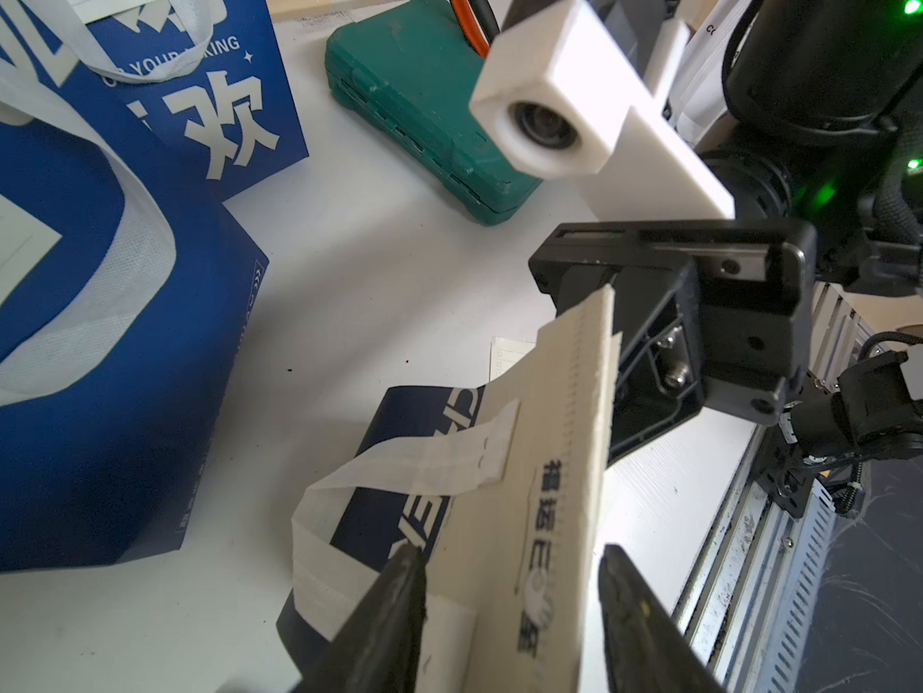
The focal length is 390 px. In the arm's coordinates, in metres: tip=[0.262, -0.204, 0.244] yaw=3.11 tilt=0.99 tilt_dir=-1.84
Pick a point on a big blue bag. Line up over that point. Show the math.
Big blue bag: at (112, 270)
Where the gripper would land: (513, 564)
Gap right in the picture ≈ -0.168 m
Gap up in the picture ≈ 0.117 m
Picture right, in the arm's axes = (cos(yaw), sin(yaw)) = (cos(3.11), sin(3.11)) = (-1.000, 0.032)
Picture up, in the arm's axes = (-sin(yaw), cos(yaw)) = (-0.032, -1.000)
Move = gap right × picture right + gap up × picture up = -0.168 × (-1.000, 0.032) + 0.117 × (-0.032, -1.000) = (0.164, -0.122) m
New position = tip + move = (0.262, -0.204) + (0.164, -0.122) = (0.426, -0.326) m
Length of the move = √(0.164² + (-0.122)²) = 0.204 m
Already lined up (within 0.02 m)? 0.204 ≥ 0.02, so no
